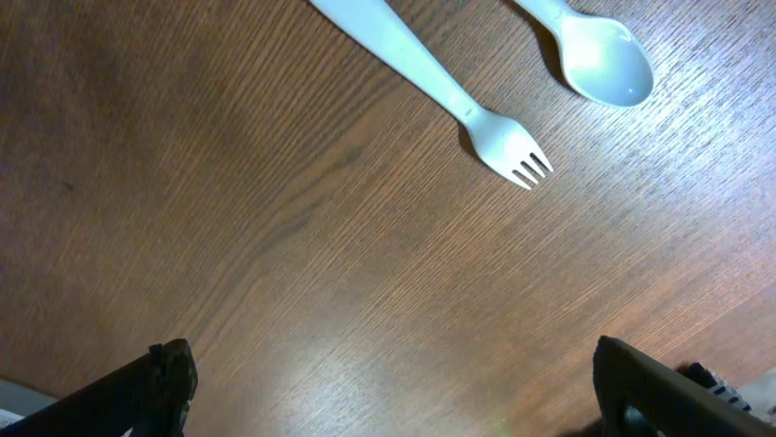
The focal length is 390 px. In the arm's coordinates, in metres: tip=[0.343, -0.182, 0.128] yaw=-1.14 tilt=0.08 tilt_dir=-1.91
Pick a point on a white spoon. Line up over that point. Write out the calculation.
White spoon: pixel (604, 58)
Going straight down, the gripper lands at: (371, 165)
Error right in the image ≈ 0.110 m
Error up in the image ≈ 0.056 m
Image right, in the arm's axes = (cos(yaw), sin(yaw)) = (cos(-1.14), sin(-1.14)) = (0.418, -0.909)
Image up, in the arm's axes = (-sin(yaw), cos(yaw)) = (0.909, 0.418)
Move = error right * image right + error up * image up = 0.110 * (0.418, -0.909) + 0.056 * (0.909, 0.418) = (0.097, -0.077) m
Goal = tip + move = (0.343, -0.182) + (0.097, -0.077) = (0.440, -0.259) m
Distance to move = sqrt(0.097^2 + (-0.077)^2) = 0.124 m
Lined up before moving (within 0.02 m)? 0.124 >= 0.02, so no
